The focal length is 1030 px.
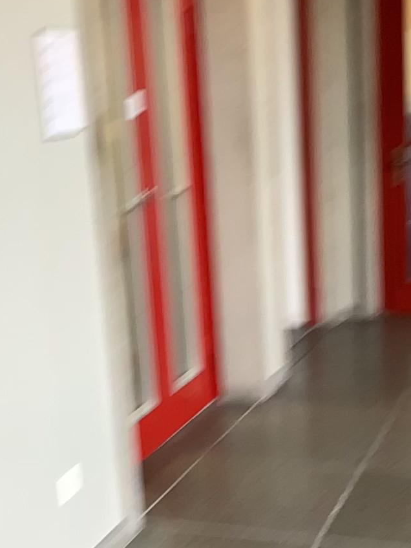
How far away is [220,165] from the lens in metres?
5.02

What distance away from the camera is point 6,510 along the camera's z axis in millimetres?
2896

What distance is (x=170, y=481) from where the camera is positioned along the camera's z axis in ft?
13.5

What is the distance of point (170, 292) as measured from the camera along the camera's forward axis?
4.72 metres

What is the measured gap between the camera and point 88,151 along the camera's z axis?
343 cm

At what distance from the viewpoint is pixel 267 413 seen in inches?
194

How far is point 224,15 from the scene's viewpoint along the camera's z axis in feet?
16.1

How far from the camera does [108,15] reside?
409cm

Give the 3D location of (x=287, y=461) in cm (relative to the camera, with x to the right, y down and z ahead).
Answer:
(34, 79, 428)

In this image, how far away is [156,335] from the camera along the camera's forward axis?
4.54 meters
